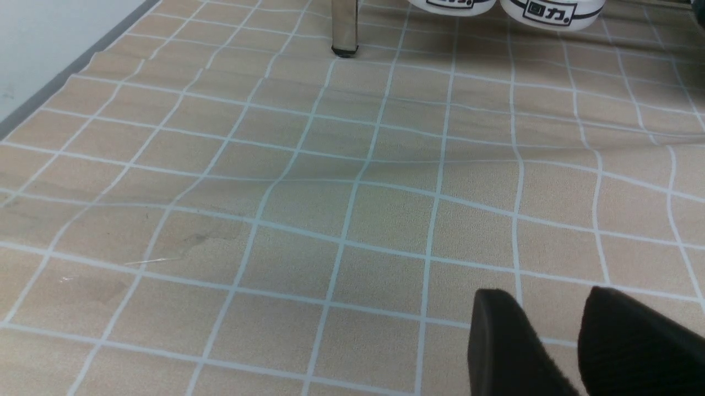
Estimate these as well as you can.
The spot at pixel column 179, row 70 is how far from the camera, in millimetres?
391 millimetres
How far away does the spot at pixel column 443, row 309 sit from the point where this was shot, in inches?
9.7 inches
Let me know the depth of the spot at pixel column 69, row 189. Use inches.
11.6 inches
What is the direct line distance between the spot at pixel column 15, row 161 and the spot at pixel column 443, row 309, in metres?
0.275 metres
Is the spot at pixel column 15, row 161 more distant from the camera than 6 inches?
yes
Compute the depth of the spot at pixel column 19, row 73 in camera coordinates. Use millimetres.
392 millimetres
